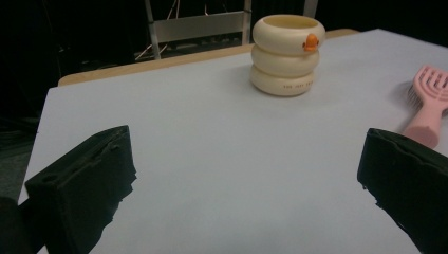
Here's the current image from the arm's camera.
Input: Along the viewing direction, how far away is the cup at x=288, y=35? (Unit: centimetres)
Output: 29.8 centimetres
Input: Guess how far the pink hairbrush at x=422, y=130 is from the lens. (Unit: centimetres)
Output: 25.2 centimetres
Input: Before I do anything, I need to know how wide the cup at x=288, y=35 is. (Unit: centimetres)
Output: 9.7 centimetres
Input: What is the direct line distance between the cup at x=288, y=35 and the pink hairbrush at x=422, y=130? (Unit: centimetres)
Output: 18.8 centimetres
